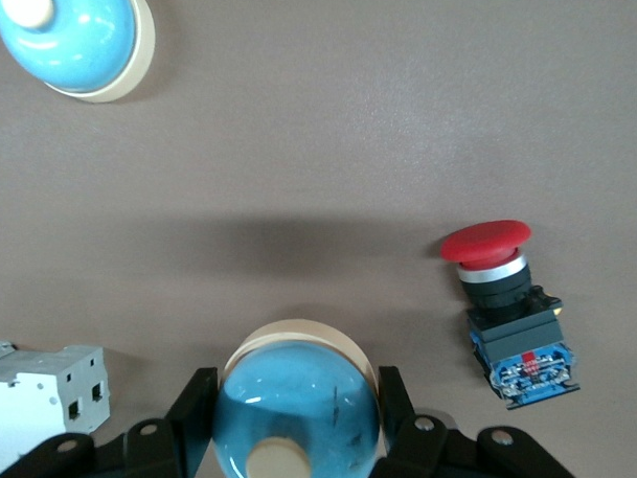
**Question:** Are the camera and the blue bell near [298, 408] less than 10 in apart? True or false?
**Answer:** true

**Question:** How much distance separates the camera from the surface at [516, 43]?
**Answer:** 7.2 in

**Question:** Tell me the distance from the camera to the surface at [584, 465].
**Answer:** 8.1 in

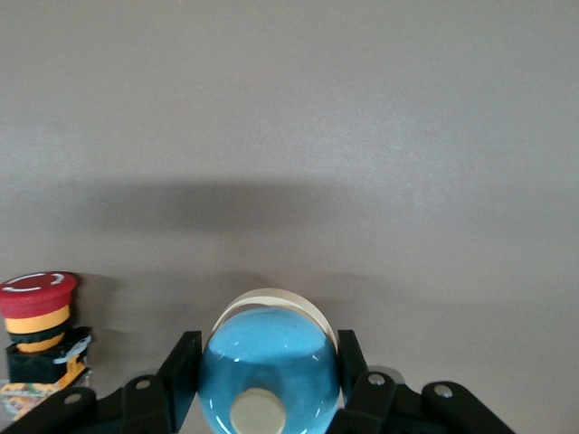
**Question:** Are the camera and the bell near [268, 369] less than 12 in apart? True or false?
**Answer:** true

**Question:** How much distance separates the camera from the surface at [360, 310]?
**Answer:** 8.4 in

**Question:** Tell me the distance from the camera to the surface at [71, 419].
**Answer:** 3.8 in

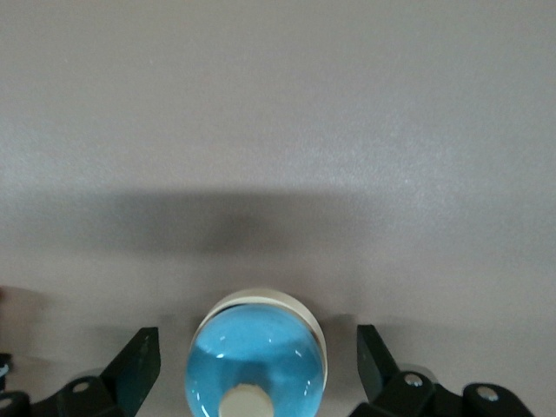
**Question:** Are the camera and the bell near [256, 365] less than 10 in apart? True or false?
**Answer:** true

**Question:** How much distance separates the camera from the surface at [470, 273]?
**Answer:** 6.1 in

**Question:** Tell me the distance from the camera to the surface at [501, 362].
**Answer:** 6.1 in

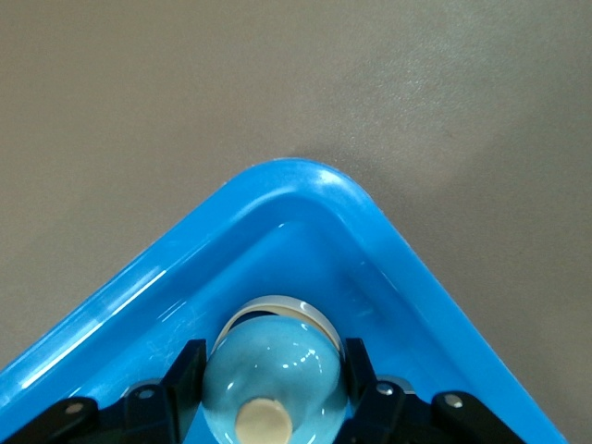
**Question:** Are the camera and the light blue domed bell near [273, 375] less than 3 in apart? True or false?
**Answer:** false

**Question:** How much distance separates the camera from the surface at [327, 207]?
**Answer:** 5.3 in

**Question:** Tell me the distance from the camera to the surface at [320, 416].
**Answer:** 5.0 in

